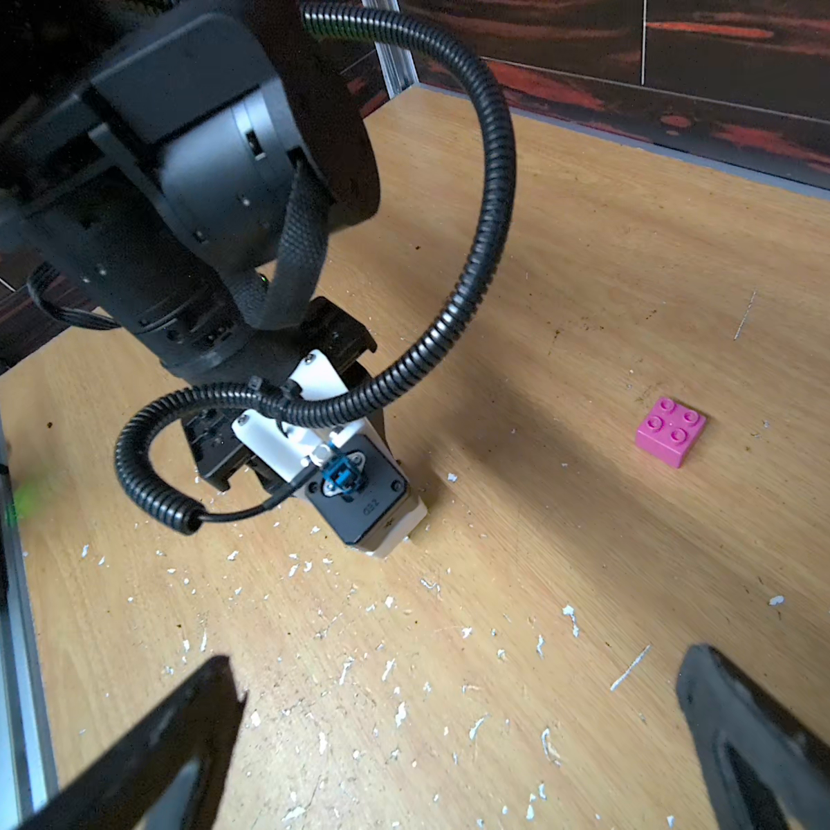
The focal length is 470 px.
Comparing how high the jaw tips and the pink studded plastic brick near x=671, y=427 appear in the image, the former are lower.
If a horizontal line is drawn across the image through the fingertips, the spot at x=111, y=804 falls below it.
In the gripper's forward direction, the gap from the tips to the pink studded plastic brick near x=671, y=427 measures 205 mm.
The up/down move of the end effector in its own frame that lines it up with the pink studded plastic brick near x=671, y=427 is 57 mm down.
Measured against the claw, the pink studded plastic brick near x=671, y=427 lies right.
